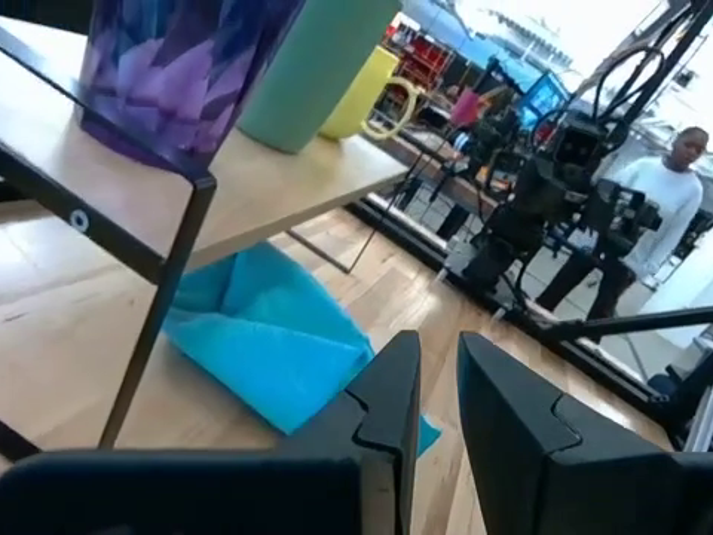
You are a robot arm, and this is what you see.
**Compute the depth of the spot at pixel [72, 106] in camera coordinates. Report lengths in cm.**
around 23.5 cm

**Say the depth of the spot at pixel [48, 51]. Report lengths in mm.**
around 282 mm

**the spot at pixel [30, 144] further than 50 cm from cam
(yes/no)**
no

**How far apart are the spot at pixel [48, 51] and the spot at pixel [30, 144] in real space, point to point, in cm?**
around 12.8 cm

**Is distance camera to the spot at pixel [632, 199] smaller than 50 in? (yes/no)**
yes

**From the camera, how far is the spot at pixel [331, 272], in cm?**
around 58.6 cm

